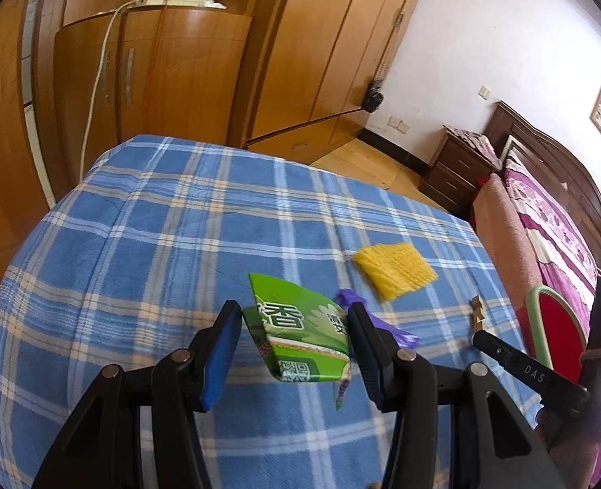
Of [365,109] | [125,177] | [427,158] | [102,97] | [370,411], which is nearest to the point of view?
[370,411]

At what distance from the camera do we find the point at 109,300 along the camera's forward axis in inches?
5.32

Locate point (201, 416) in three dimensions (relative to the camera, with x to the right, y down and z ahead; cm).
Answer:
(-5.6, 9.9, 11.3)

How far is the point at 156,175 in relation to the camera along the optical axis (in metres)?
0.232

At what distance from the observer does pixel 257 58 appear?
560 mm

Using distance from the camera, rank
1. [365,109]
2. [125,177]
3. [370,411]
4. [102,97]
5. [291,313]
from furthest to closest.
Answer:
[365,109]
[102,97]
[125,177]
[370,411]
[291,313]

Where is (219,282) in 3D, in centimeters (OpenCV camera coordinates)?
(-5.9, 2.8, 17.8)

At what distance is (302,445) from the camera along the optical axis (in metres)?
0.117

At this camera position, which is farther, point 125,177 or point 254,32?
point 254,32

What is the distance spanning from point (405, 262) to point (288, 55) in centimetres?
72.3

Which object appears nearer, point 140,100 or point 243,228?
point 243,228

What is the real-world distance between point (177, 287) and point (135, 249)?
0.165ft

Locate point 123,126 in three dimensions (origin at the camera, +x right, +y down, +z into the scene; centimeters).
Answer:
(-46.0, -30.5, 49.0)

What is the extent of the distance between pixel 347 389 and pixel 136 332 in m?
0.144

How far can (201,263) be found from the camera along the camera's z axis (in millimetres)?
183

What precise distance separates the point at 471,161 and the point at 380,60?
929 millimetres

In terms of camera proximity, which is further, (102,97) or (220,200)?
(102,97)

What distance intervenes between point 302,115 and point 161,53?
65.1 centimetres

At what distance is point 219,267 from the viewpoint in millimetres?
187

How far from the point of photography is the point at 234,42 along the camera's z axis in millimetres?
504

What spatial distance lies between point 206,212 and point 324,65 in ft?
3.030

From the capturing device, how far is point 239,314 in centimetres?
11.3

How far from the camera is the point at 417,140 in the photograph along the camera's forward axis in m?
1.848
